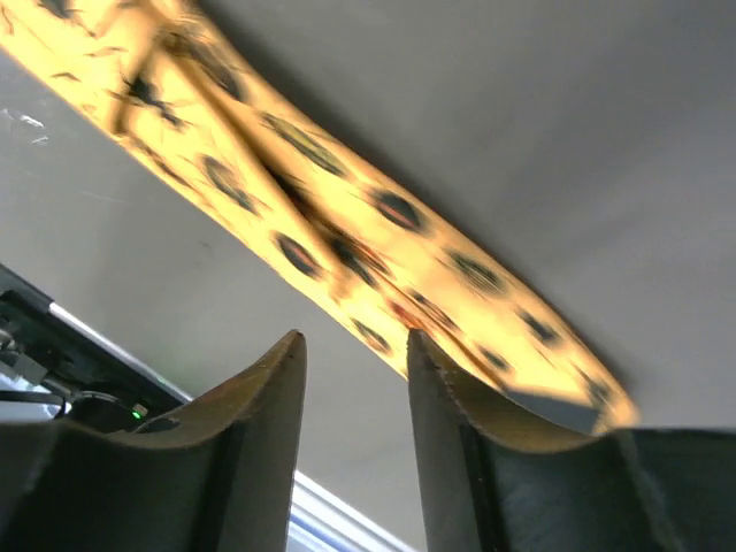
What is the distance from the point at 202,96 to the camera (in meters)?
0.135

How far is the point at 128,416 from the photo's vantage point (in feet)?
0.847

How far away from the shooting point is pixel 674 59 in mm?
109

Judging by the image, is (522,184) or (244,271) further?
(244,271)

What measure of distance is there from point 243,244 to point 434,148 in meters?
0.088

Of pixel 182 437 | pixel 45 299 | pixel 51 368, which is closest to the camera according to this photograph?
pixel 182 437

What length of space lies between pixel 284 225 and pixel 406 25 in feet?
0.236

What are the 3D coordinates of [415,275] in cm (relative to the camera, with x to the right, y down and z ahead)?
(1.8, -0.2, 16.6)

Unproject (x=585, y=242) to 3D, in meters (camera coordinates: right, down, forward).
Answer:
(0.071, -0.012, 0.146)

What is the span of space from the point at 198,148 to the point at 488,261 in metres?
0.104

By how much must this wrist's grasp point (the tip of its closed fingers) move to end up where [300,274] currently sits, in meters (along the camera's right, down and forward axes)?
(-0.021, -0.022, 0.018)

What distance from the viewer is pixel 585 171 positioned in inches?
5.19

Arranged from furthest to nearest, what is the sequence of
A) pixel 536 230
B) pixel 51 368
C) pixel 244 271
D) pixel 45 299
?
pixel 51 368, pixel 45 299, pixel 244 271, pixel 536 230

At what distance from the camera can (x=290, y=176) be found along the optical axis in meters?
0.149

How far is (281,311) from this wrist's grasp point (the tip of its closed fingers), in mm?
66

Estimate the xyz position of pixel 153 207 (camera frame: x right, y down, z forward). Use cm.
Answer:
(-8.8, -3.0, 18.4)

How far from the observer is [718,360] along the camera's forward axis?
0.528ft

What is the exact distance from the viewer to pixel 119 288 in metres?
0.224

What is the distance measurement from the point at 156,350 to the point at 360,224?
160mm

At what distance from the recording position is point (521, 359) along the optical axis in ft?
0.587

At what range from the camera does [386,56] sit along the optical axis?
0.126 meters

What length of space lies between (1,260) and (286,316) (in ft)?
0.530

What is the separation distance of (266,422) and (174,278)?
0.480ft

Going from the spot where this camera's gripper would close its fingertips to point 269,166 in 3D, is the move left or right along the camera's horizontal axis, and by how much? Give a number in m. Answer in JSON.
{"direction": "left", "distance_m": 0.029}

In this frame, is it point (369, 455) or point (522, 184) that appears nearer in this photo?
point (522, 184)

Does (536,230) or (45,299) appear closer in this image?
(536,230)

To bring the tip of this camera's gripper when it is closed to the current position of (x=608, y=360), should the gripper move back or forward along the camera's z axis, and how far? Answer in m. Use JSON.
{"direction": "forward", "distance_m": 0.025}
